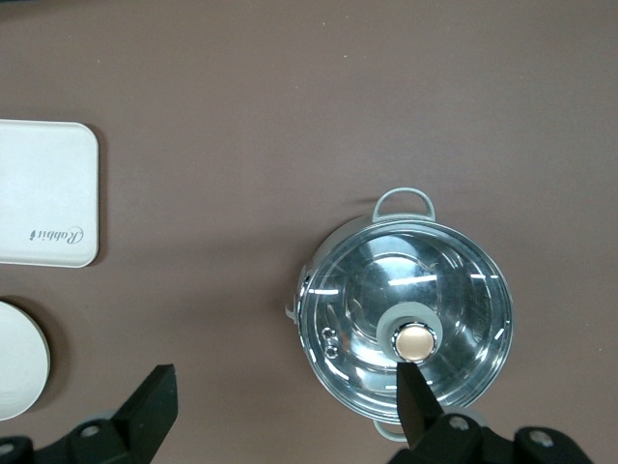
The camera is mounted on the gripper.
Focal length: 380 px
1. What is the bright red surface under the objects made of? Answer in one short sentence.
The surface is brown, not bright red, and its material isn't clear.
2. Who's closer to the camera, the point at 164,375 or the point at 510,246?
The point at 164,375.
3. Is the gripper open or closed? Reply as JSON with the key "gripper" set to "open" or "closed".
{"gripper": "open"}
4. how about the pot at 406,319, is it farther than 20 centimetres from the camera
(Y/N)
Y.
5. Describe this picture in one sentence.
A pot with a clear lid sits on a brown surface near two partly visible white objects, with two black gripper fingers at the bottom edge.
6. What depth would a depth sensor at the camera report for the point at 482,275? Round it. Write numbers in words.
Forty-three centimetres.
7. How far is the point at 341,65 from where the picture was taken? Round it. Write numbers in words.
Fifty-three centimetres.
